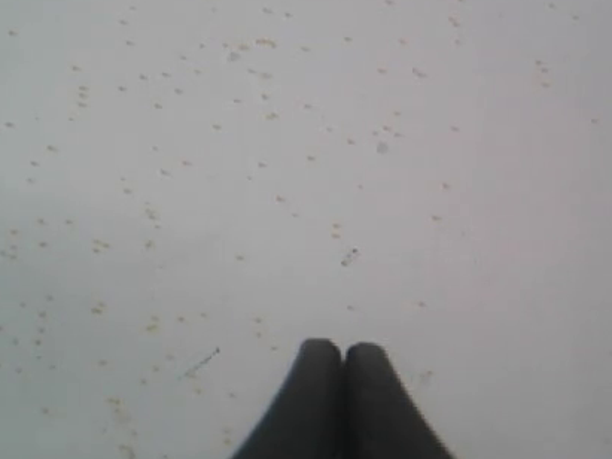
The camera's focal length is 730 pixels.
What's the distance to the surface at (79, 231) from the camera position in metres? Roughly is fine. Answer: Estimated at 0.28 m.
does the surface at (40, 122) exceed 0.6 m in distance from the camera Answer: No
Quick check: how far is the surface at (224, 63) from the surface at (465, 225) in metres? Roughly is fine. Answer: I'd say 0.11 m.
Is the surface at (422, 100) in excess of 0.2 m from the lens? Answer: Yes
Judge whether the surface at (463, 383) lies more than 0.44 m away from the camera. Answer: No
